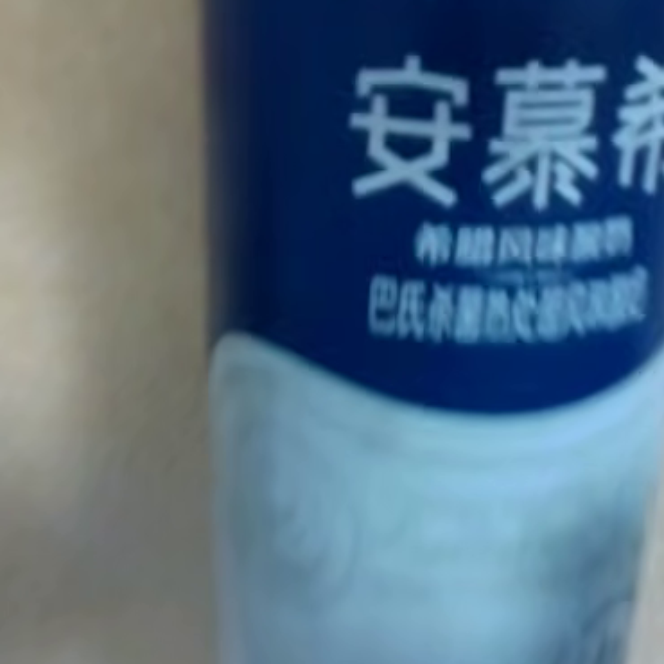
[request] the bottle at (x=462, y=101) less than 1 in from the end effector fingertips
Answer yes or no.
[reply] No.
